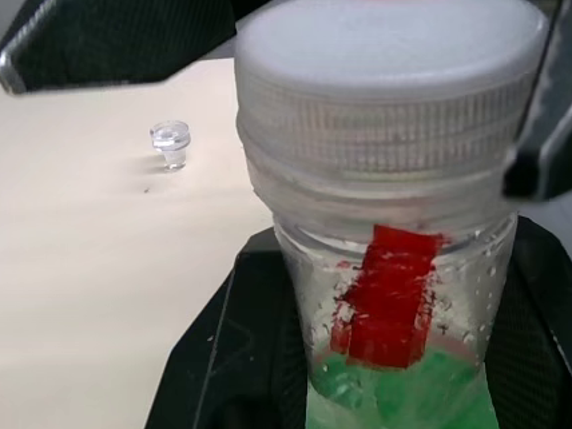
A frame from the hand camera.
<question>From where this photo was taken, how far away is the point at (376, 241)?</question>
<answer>5.6 centimeters.</answer>
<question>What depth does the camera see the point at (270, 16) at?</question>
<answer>6.4 centimeters.</answer>
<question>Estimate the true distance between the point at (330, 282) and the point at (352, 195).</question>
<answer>1.3 centimeters.</answer>
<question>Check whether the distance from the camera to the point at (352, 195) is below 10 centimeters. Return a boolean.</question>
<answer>True</answer>
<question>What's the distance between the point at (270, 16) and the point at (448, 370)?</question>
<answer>5.0 centimeters.</answer>
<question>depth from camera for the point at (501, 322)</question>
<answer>6.7 centimeters.</answer>
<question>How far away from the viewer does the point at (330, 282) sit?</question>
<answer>6.3 centimeters.</answer>
